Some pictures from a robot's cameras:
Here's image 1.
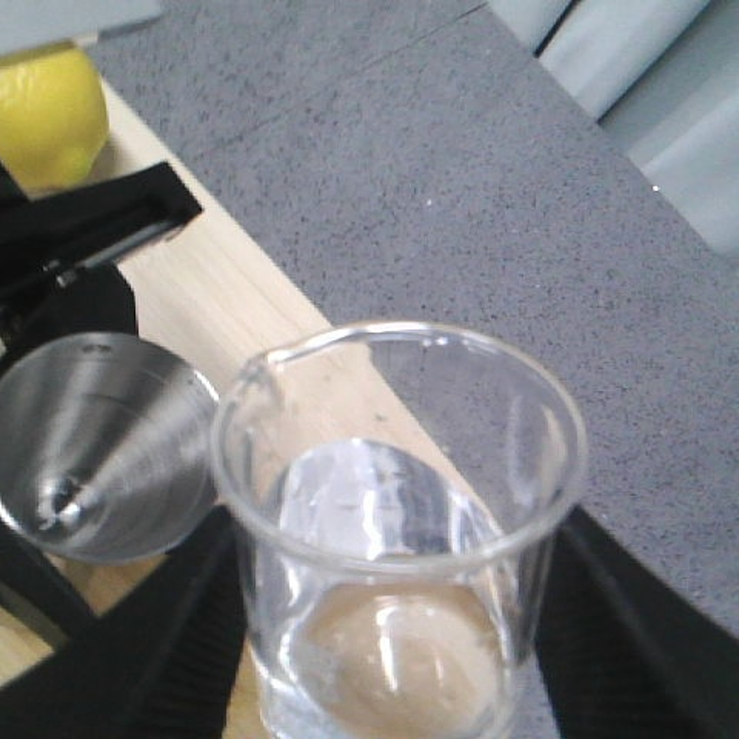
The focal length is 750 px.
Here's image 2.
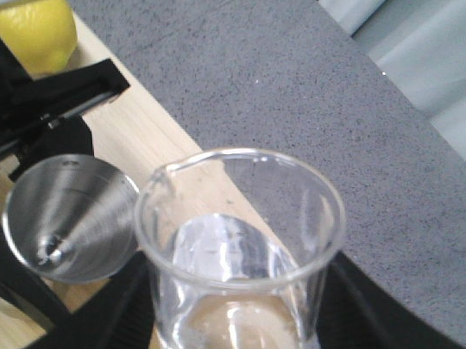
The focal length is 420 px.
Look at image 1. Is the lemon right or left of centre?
left

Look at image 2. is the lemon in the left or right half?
left

